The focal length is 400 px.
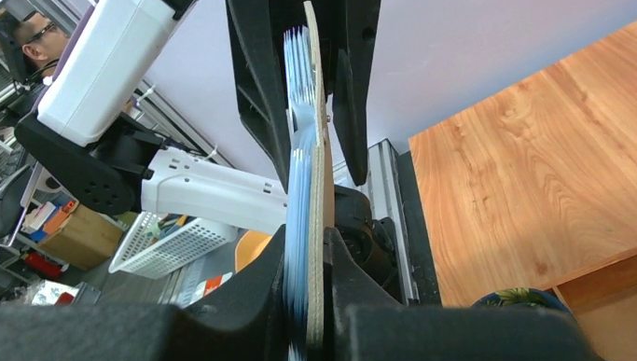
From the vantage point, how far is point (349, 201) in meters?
0.474

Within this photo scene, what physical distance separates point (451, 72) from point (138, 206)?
0.526 metres

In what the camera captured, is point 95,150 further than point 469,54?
No

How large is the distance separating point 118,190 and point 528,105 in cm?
56.3

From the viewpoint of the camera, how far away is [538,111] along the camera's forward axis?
57.4 centimetres

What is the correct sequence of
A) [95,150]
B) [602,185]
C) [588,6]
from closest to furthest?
[95,150] < [602,185] < [588,6]

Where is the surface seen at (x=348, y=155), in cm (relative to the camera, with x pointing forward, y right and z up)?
(22.7, 1.7, 1.4)

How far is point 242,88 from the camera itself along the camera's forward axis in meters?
0.246

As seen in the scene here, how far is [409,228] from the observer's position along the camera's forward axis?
0.595 m

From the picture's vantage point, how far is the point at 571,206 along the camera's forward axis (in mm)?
444

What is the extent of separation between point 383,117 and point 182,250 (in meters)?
0.517

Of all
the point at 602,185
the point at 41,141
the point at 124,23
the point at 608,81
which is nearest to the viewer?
the point at 124,23

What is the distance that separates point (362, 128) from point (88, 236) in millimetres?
4002

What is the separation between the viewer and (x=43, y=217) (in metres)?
3.569

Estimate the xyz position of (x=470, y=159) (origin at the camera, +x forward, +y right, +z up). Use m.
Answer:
(0.593, 0.227, 0.031)

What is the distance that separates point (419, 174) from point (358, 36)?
45.2cm

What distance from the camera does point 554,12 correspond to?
1.971 feet

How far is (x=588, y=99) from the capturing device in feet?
1.744

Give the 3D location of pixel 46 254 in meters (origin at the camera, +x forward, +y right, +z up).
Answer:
(3.841, -2.592, -0.702)

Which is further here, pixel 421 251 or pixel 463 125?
pixel 463 125

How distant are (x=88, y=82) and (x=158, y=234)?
0.689 metres

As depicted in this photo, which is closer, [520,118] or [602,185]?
[602,185]

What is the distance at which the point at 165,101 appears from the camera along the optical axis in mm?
727
